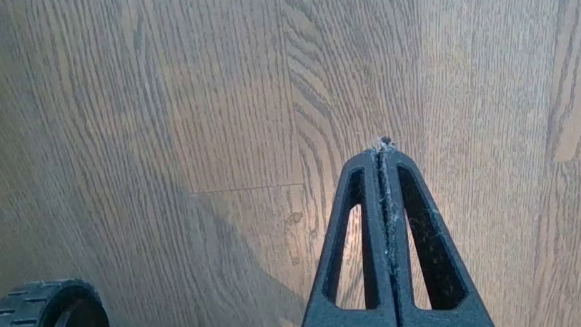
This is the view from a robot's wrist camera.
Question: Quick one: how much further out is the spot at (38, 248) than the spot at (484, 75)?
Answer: 124 mm

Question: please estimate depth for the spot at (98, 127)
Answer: 478 mm

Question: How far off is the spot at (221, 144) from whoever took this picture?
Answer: 470 mm

